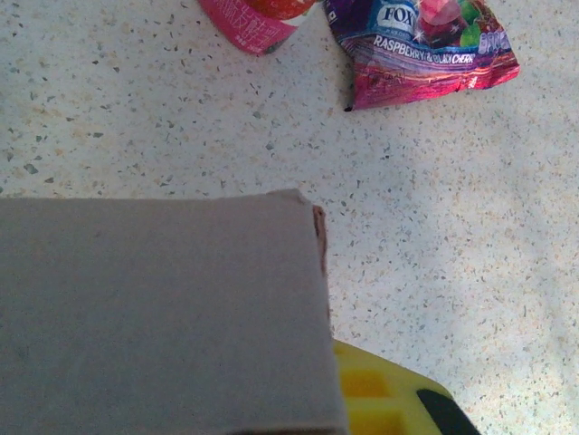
Is it the case that point (500, 188) lies farther from the camera than point (482, 38)?
a) No b) Yes
b
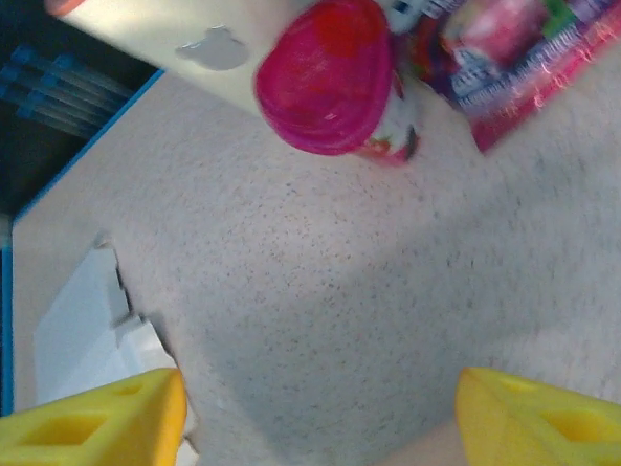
Is it the case that point (78, 283) lies farther from the camera than point (563, 107)?
a) No b) Yes
b
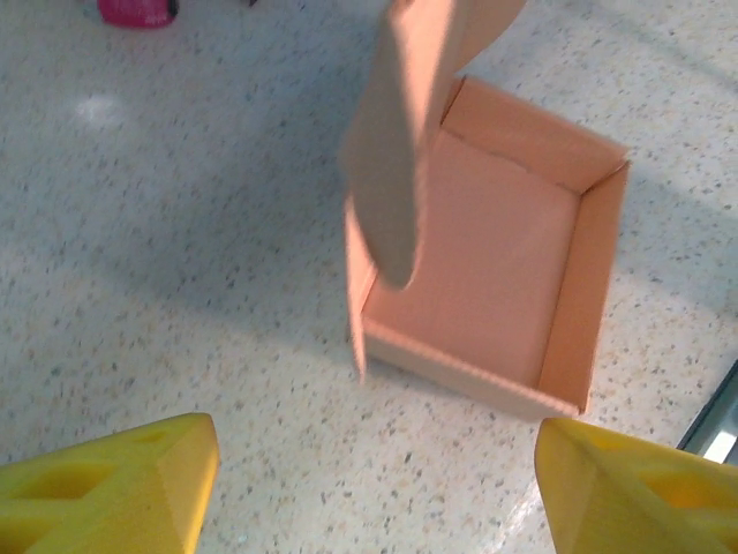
Is it the case that point (472, 381) lies farther from the camera than point (87, 128)?
a) Yes b) No
b
